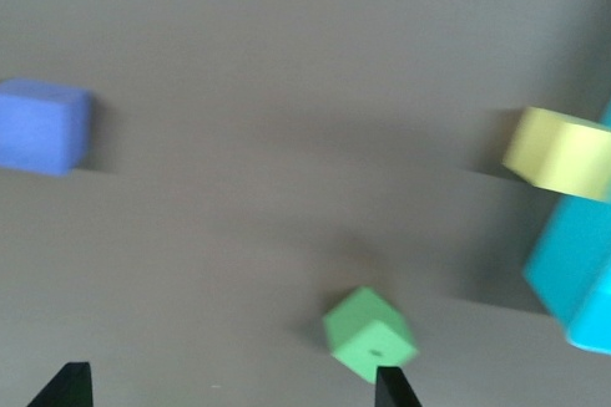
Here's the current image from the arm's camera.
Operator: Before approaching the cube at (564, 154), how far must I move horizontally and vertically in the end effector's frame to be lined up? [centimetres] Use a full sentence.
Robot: The alignment correction needed for the cube at (564, 154) in the gripper frame is 26.2 centimetres right and 7.0 centimetres up.
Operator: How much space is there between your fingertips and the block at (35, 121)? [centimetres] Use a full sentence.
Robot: The block at (35, 121) is located 29.8 centimetres from the end effector's fingertips.
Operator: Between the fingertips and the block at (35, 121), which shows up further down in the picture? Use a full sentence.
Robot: In the picture, the fingertips appear further down.
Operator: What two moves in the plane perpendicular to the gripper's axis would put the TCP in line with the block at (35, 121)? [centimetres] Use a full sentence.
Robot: Aligning the claw with the block at (35, 121) in the gripper's own frame takes 17.0 centimetres left and 9.7 centimetres up.
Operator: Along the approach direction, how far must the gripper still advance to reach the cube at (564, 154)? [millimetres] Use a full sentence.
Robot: Moving straight along its axis, the tool tip reaches the level of the cube at (564, 154) after 248 millimetres.
